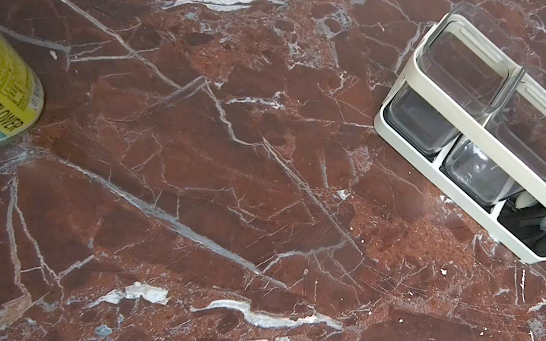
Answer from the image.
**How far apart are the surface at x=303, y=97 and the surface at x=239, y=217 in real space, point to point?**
0.133 metres

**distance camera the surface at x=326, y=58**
0.385 metres

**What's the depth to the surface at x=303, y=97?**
0.366 metres

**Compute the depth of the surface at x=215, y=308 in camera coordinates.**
0.292 metres

